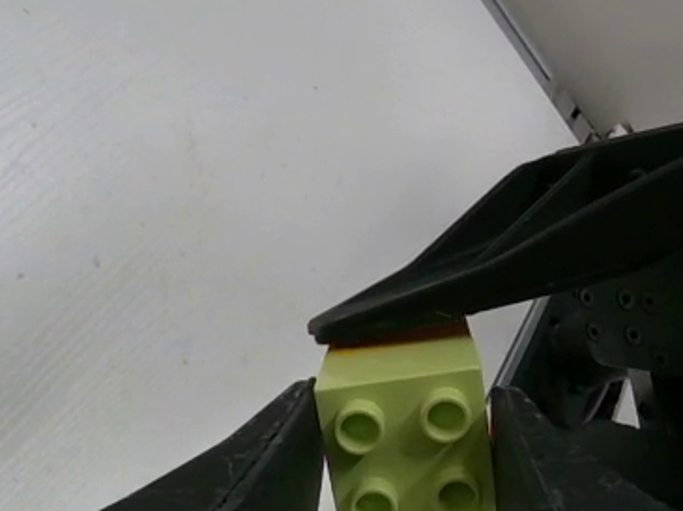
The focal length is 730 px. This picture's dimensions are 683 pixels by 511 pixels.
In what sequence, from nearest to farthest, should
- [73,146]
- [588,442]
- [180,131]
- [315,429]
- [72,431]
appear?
[315,429], [588,442], [72,431], [73,146], [180,131]

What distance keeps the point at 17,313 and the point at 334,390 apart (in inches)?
9.82

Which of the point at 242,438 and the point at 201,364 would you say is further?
the point at 201,364

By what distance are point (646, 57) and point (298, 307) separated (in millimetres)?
472

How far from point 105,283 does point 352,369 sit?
25.3 cm

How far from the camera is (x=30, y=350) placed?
337 mm

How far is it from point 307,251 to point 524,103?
0.999 feet

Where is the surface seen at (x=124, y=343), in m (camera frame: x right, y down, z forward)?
(-0.103, 0.043, 0.363)

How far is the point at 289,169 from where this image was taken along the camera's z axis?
461 mm

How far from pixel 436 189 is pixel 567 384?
0.181m

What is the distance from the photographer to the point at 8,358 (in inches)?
13.04

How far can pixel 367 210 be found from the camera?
1.609 ft

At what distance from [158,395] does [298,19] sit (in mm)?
274

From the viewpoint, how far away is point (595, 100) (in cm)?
74.8

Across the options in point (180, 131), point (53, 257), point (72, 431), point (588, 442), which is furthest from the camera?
point (180, 131)

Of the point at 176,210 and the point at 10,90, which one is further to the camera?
the point at 176,210

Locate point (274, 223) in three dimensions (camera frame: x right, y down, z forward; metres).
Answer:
(-0.038, -0.018, 0.441)

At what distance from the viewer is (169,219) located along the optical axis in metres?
0.401

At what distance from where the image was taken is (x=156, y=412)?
361mm

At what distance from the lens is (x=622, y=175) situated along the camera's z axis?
17.0cm

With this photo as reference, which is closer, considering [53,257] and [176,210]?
[53,257]

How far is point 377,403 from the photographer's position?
13.3 cm

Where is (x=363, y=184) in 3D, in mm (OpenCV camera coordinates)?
(16, -47, 496)
